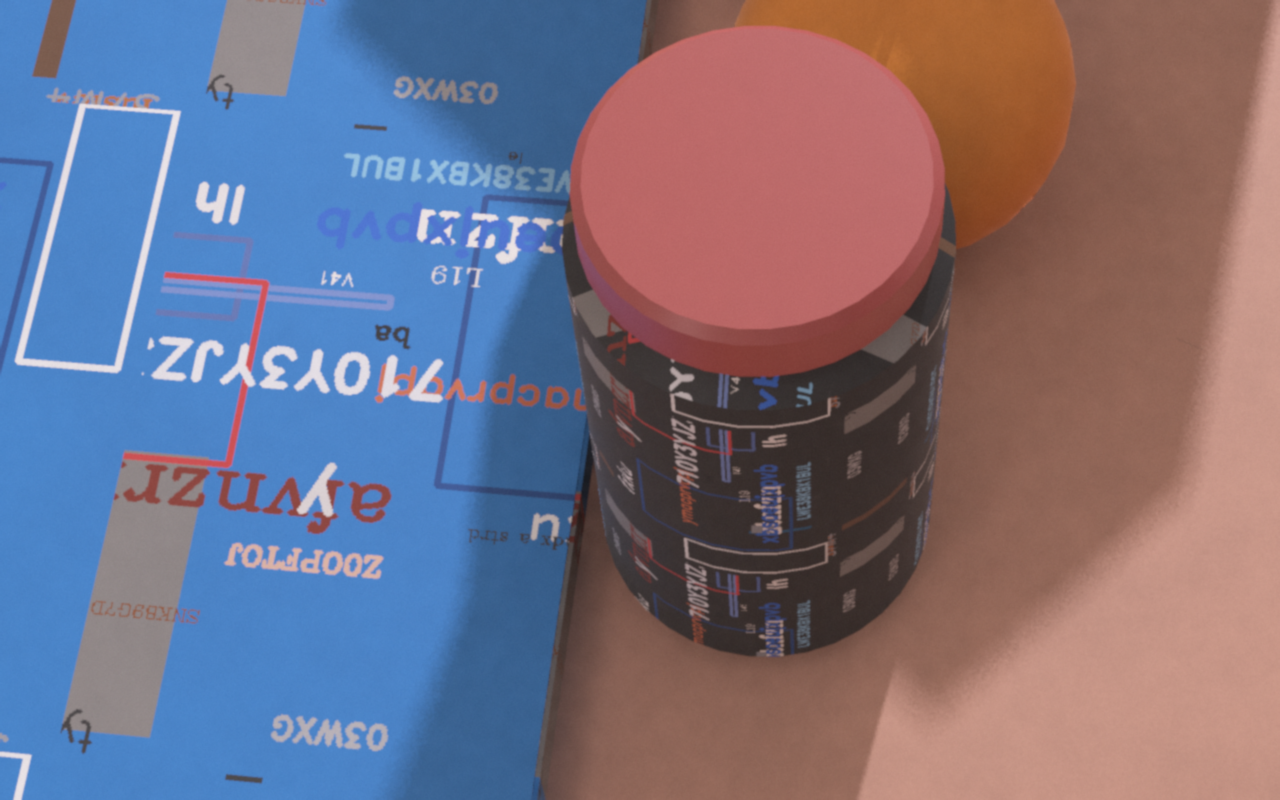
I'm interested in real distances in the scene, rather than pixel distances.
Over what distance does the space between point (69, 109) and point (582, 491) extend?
153mm

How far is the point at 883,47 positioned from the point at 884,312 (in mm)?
116

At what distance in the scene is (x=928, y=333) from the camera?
0.476 metres

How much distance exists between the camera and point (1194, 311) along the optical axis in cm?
60.4

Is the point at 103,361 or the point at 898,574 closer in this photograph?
the point at 898,574

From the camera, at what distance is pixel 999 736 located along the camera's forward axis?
1.844ft

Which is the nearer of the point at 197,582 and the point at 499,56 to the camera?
the point at 197,582

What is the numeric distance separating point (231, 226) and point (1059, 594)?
199mm

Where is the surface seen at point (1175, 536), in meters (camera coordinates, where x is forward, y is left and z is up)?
(0.580, -0.113, -0.029)

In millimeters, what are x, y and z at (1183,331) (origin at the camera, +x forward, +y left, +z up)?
(602, -119, 15)

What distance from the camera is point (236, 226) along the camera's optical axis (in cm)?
61.1

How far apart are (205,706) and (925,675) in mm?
148

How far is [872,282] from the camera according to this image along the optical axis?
1.490 ft

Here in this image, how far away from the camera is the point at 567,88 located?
24.53 inches

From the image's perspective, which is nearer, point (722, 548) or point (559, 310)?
point (722, 548)

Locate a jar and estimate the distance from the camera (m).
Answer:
[761,333], 0.451 m

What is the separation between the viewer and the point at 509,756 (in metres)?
0.551

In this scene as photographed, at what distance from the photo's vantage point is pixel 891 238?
45.8cm
